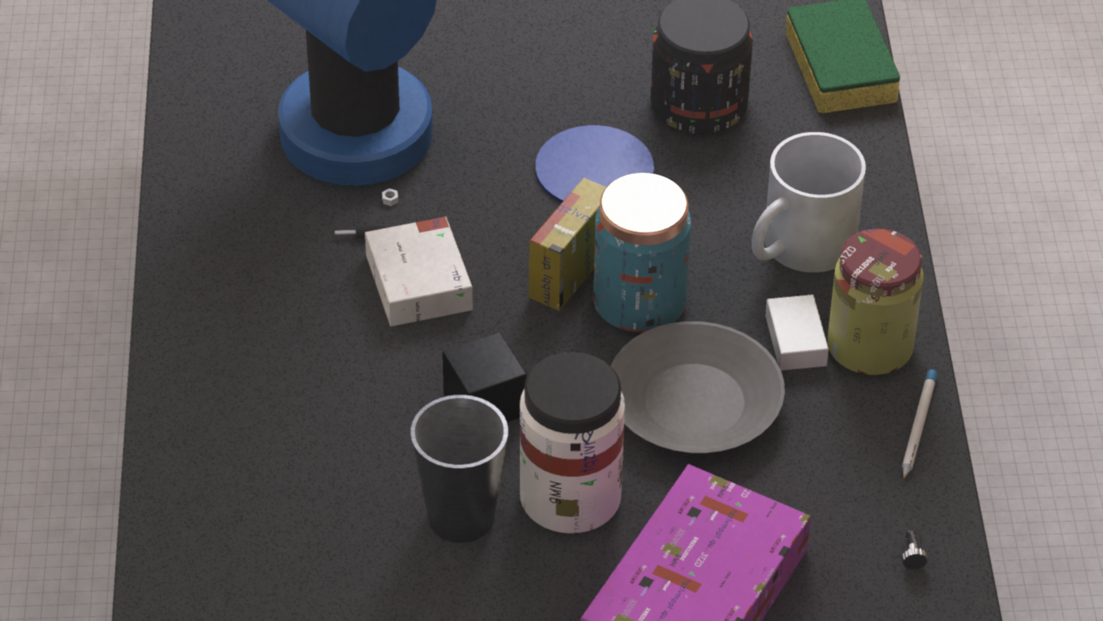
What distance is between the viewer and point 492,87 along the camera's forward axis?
2622mm

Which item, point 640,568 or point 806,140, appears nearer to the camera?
point 640,568

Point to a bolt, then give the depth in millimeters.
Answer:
[913, 553], 2237 millimeters

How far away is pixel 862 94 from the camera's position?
2594mm

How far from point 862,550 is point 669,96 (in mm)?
491

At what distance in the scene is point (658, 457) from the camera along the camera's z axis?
2.326 m

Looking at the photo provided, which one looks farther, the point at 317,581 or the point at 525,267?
the point at 525,267

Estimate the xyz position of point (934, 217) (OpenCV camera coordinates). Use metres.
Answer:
(0.438, -0.106, 3.399)

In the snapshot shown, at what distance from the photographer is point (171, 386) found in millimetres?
2373

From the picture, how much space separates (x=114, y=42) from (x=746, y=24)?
126.9 centimetres

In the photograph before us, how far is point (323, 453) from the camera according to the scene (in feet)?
7.629

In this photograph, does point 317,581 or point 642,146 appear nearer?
point 317,581

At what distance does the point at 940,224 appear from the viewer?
3392 mm

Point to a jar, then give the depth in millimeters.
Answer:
(641, 252), 2345 millimeters

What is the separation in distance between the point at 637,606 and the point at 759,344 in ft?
0.987

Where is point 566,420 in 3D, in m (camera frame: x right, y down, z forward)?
(0.011, 0.081, 2.178)

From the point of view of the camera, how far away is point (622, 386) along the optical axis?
235.7cm

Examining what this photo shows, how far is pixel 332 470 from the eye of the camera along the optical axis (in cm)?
231.3

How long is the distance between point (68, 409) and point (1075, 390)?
1.086 meters
